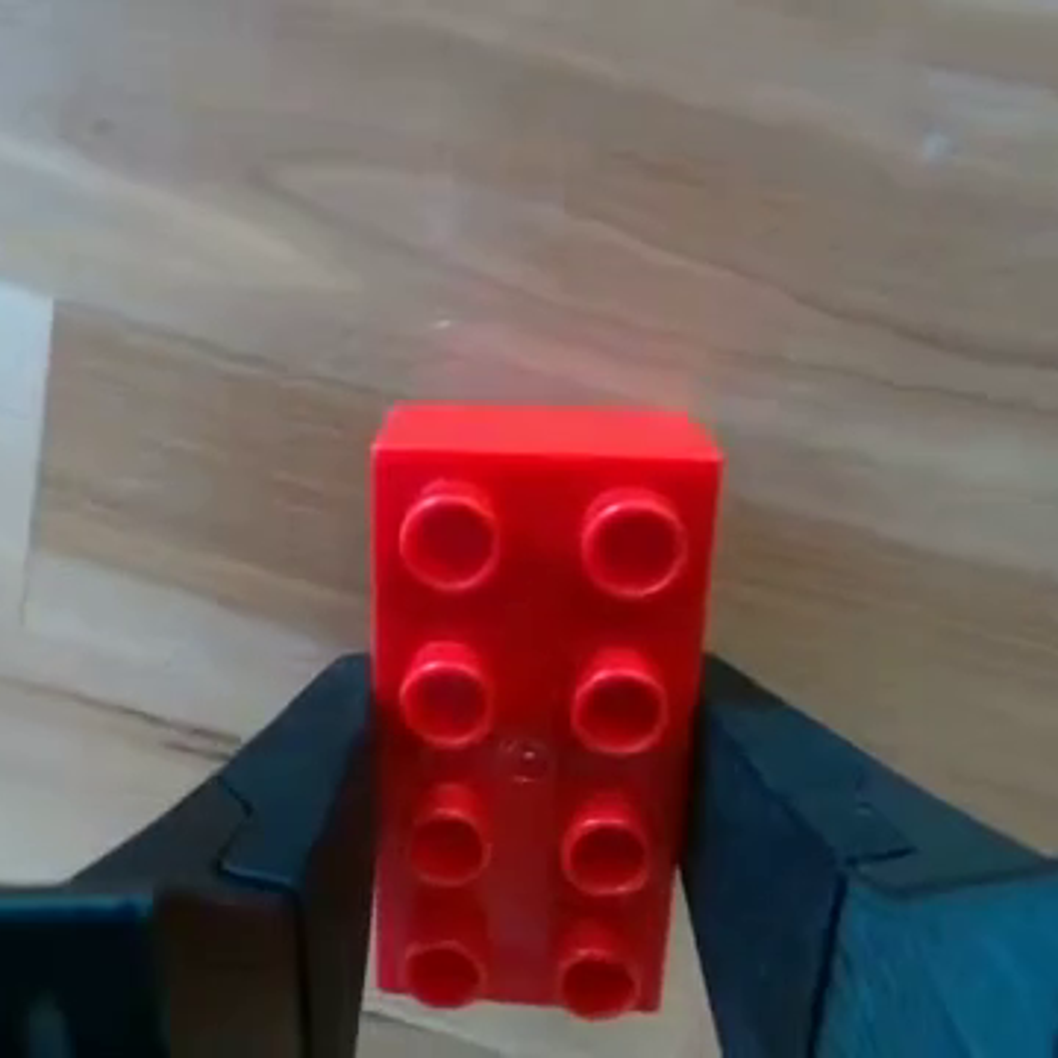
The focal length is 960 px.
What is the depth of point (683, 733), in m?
0.088
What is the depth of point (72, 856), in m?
0.126
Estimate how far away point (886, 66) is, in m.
0.085
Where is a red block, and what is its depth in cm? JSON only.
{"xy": [545, 504], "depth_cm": 8.5}
